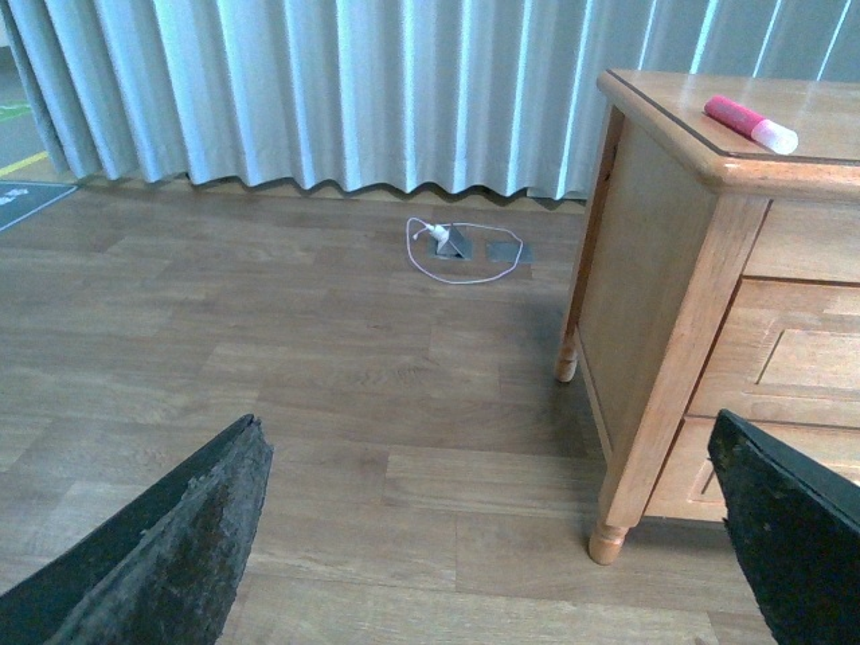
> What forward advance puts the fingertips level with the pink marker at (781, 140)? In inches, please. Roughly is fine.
12 inches
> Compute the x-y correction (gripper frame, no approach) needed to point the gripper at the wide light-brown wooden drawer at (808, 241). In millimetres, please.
278 millimetres right, 76 millimetres down
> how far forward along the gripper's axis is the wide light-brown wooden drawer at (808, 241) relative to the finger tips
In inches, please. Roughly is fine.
12 inches
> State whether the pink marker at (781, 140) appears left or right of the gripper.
right
